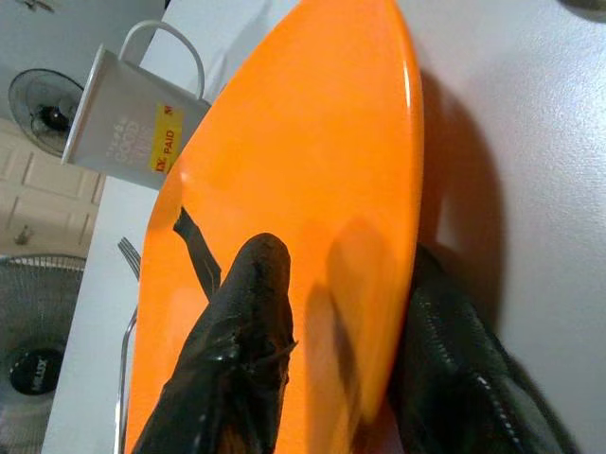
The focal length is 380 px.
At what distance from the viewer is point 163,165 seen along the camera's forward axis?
0.288 meters

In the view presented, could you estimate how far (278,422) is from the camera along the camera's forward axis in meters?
0.070

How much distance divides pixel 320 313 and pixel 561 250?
61 millimetres

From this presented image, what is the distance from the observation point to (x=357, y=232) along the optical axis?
10.0 cm

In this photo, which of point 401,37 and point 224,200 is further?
point 224,200

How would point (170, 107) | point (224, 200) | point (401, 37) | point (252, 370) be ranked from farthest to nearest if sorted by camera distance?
point (170, 107) → point (224, 200) → point (401, 37) → point (252, 370)

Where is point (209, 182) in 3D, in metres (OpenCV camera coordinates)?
(-0.051, -0.022, 0.211)

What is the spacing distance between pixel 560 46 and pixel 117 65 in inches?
10.04

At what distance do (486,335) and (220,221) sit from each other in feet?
0.499

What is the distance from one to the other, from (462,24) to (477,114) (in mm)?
33

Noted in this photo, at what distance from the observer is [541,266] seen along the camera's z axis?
0.254ft

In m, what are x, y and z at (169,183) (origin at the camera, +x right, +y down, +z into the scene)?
(-0.089, -0.025, 0.254)

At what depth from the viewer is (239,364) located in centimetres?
6.1

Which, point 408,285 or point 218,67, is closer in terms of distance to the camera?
point 408,285

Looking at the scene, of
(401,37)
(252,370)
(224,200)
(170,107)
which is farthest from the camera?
(170,107)

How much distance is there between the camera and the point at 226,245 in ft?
0.606

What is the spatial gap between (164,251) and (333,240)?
0.530 feet

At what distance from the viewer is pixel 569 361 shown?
70 millimetres

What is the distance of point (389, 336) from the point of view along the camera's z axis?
0.230ft

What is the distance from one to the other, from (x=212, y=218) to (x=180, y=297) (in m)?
0.051

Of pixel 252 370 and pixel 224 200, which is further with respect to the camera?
pixel 224 200

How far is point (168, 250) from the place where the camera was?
238 millimetres

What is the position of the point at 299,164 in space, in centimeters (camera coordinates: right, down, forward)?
(-0.1, -2.2, 14.4)
